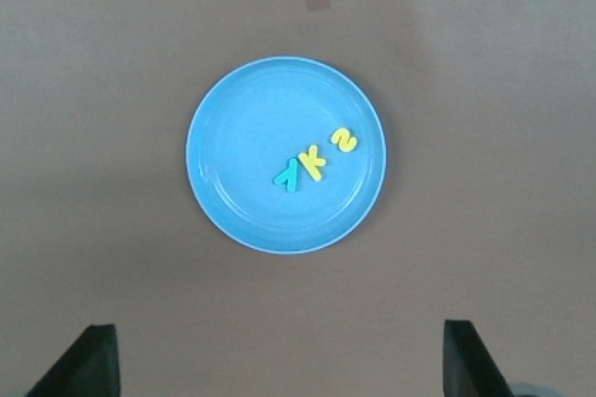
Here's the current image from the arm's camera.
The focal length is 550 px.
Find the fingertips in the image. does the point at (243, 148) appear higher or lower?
Higher
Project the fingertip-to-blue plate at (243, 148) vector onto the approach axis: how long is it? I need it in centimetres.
39.8 cm
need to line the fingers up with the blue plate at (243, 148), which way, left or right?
Left
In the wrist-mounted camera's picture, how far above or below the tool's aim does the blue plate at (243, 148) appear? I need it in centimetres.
Up: 0.4 cm
